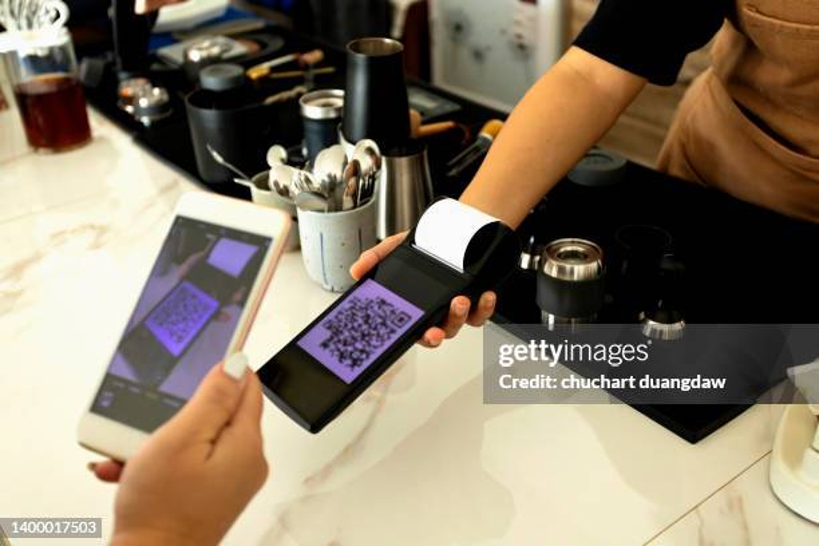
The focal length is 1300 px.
How far into the scene is the espresso tamper seen at (570,283), counting from the camera?
(1) 42.2 inches (2) 21.3 inches (3) 5.5 inches (4) 10.8 inches
Answer: 1
How far into the scene is the spot at (755,416), counting from the camera?
(1) 19.3 inches (2) 40.5 inches
Answer: 2
How far into the scene is the black canister seen at (226,123), counting from the camera?
(1) 27.4 inches (2) 52.1 inches
Answer: 2
